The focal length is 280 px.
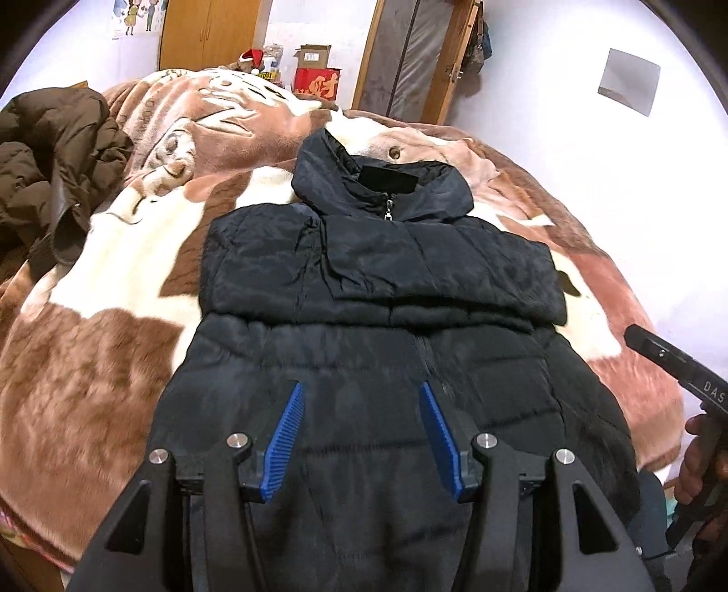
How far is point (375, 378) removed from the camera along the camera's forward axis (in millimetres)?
243

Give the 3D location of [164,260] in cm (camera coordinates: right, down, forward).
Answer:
(-27.9, -7.5, 32.3)

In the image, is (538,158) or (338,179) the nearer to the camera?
(338,179)

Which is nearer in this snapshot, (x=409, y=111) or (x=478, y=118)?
(x=478, y=118)

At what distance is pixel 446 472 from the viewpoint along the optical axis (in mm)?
72

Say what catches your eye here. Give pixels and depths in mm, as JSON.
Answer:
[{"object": "black puffer jacket", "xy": [378, 273], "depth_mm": 295}]

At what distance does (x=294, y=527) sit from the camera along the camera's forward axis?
5.52 inches

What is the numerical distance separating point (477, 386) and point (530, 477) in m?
0.21

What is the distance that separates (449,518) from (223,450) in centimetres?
18.7

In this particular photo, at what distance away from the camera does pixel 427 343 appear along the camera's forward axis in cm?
28.9

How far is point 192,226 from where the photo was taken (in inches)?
14.74

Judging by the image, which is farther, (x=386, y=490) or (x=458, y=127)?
(x=458, y=127)

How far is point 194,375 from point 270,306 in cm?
10.4

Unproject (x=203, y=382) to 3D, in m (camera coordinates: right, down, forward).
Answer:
(-0.120, 0.053, 0.186)

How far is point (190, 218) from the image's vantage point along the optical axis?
0.39 m

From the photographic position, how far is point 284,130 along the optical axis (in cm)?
51.3

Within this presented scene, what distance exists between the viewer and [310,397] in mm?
215

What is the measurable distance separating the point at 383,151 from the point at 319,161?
23.9 centimetres
